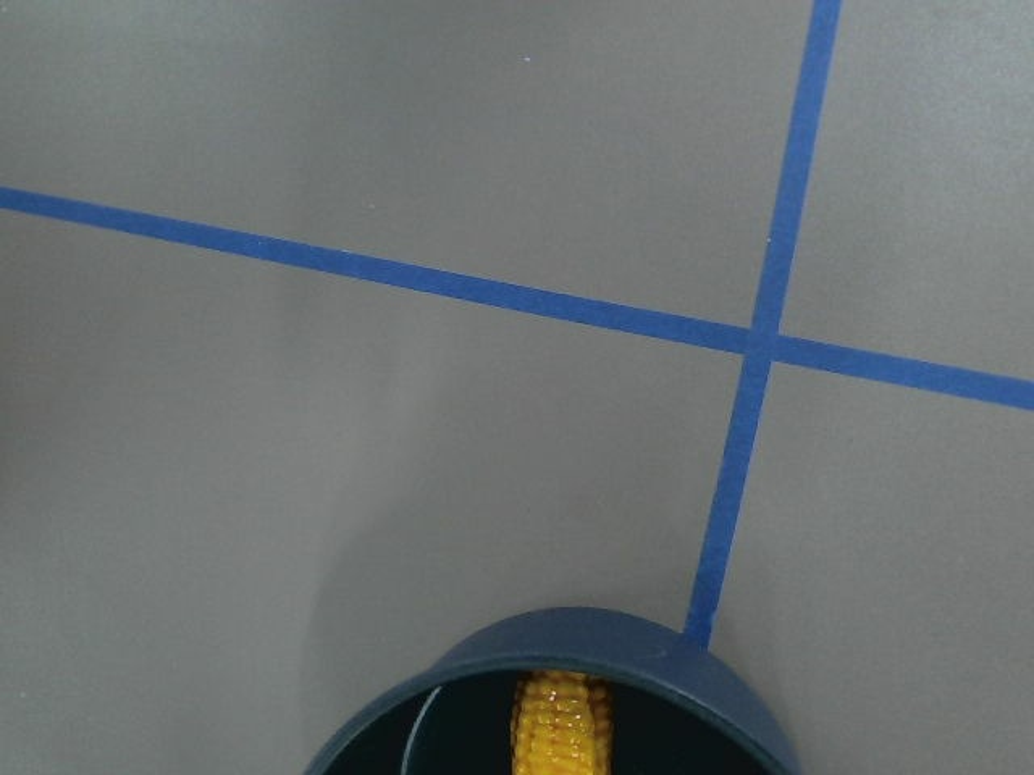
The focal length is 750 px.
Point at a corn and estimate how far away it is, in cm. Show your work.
Location: (561, 725)
Opposite edges: (511, 722), (611, 722)
Size in the image = 611 - 511 = 100 px
Real size: about 3.6 cm
Depth = focal length * real size / size in the image = 750 * 3.6 / 100 = 27.0 cm
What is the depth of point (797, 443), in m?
0.274
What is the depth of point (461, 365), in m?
0.301
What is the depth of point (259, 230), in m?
0.322
